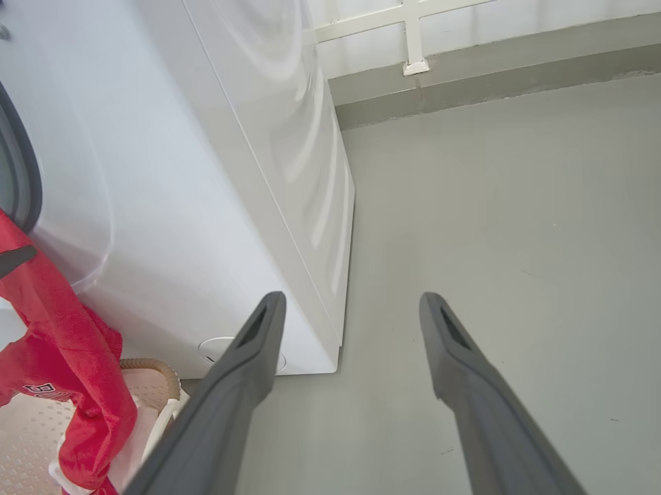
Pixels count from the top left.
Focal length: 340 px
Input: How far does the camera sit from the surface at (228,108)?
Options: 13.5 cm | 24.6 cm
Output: 24.6 cm
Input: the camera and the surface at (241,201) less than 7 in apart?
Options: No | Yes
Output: No
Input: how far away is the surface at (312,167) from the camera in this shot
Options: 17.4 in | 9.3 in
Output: 17.4 in
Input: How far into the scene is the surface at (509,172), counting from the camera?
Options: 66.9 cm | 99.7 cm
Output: 66.9 cm
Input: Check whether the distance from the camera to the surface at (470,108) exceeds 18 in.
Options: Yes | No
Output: Yes
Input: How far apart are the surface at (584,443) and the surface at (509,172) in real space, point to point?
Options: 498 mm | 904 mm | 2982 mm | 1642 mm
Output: 498 mm
